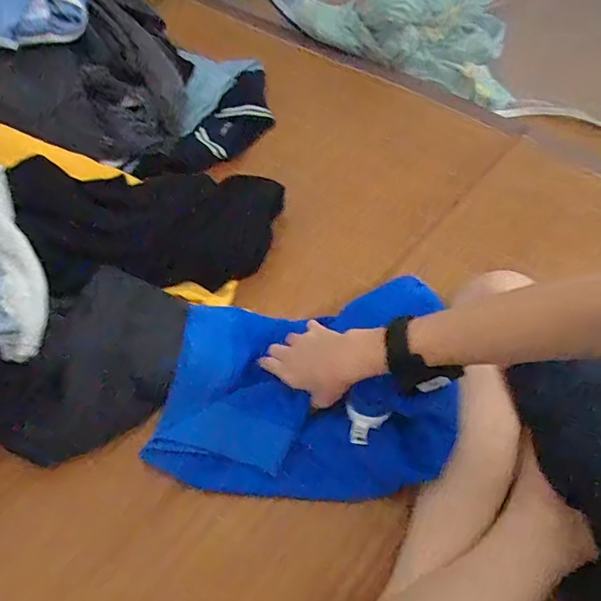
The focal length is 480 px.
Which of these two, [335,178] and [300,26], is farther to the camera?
[300,26]

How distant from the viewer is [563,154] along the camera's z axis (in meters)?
0.856

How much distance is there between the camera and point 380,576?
51.7cm

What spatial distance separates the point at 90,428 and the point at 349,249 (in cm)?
46.0

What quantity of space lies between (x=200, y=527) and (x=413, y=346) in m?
0.324

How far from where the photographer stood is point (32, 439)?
57.2 cm

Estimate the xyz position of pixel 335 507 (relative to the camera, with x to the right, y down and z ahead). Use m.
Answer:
(0.040, 0.241, 0.554)

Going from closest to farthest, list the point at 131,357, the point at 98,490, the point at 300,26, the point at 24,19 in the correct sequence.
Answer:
the point at 98,490
the point at 131,357
the point at 24,19
the point at 300,26

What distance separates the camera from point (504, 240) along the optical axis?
30.90 inches

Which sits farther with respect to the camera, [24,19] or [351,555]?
[24,19]

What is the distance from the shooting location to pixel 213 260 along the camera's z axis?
28.13 inches

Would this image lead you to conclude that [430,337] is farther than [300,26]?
No

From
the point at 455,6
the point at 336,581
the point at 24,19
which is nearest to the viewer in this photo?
the point at 336,581

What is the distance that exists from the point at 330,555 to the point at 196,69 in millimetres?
881

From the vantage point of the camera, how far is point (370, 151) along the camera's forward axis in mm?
873

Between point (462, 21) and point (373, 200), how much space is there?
1.503 feet

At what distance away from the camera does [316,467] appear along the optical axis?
562 mm

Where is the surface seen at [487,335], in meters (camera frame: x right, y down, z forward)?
(0.163, 0.030, 0.414)

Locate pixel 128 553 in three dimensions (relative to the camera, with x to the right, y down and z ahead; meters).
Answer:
(-0.189, 0.279, 0.524)

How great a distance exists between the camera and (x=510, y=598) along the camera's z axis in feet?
1.496

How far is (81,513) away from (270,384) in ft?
0.858

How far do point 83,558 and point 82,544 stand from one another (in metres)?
0.016

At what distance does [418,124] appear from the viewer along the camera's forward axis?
88.6 cm
